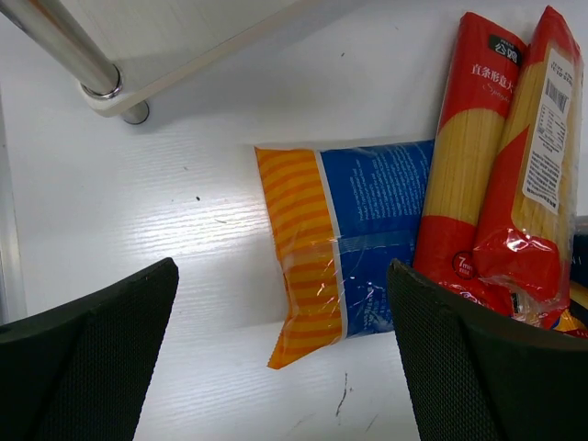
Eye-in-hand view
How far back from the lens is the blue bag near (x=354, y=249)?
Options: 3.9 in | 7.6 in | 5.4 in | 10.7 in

10.7 in

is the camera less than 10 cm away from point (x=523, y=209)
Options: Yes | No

No

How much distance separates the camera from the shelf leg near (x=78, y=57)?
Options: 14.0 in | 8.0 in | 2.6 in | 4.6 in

8.0 in

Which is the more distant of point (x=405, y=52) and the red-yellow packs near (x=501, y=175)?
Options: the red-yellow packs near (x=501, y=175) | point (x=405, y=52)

point (x=405, y=52)

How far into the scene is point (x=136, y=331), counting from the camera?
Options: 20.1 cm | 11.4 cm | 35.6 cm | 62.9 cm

11.4 cm

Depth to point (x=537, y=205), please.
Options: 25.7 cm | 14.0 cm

25.7 cm

